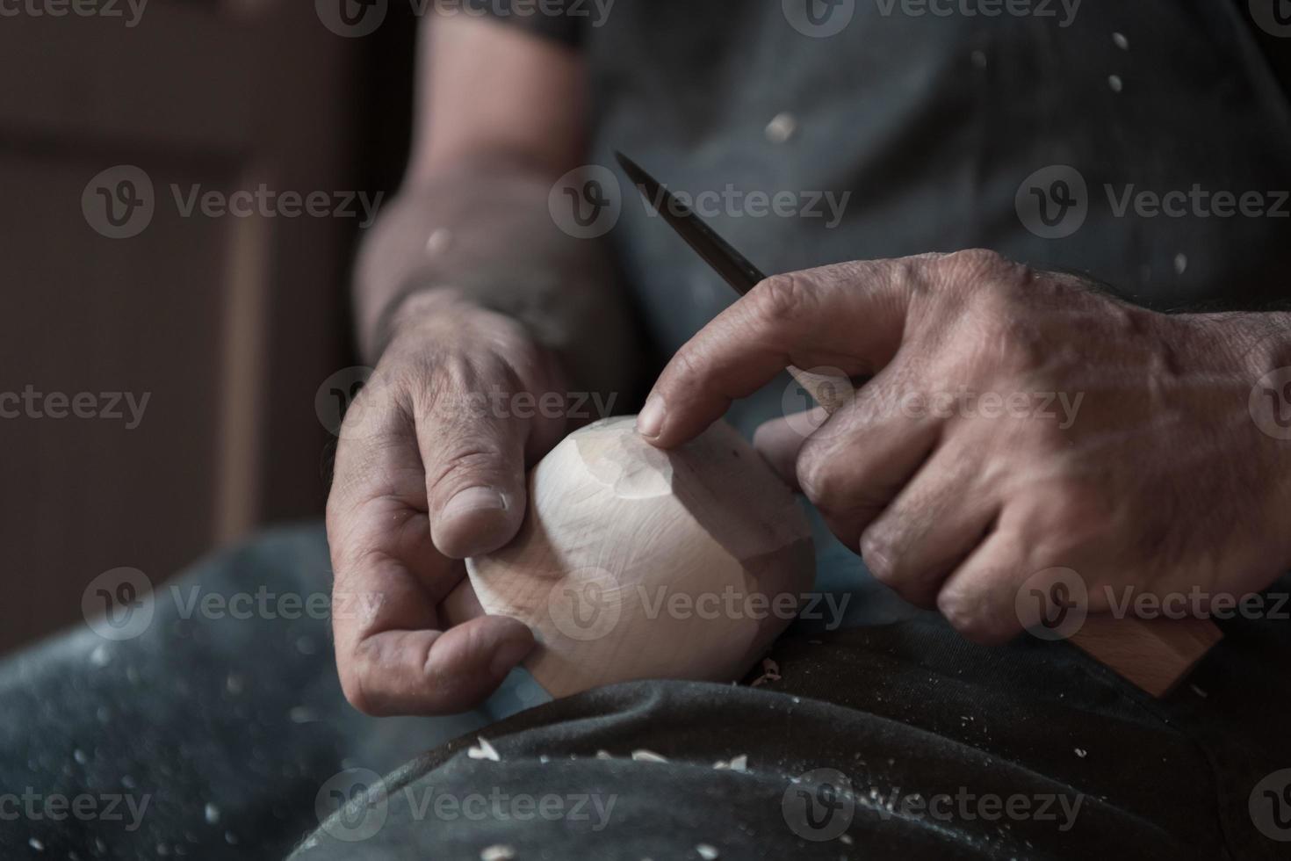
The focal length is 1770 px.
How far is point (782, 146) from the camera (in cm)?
57.3
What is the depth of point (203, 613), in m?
0.58
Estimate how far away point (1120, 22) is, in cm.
52.2
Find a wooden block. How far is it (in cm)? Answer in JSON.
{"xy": [650, 559], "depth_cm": 42.9}
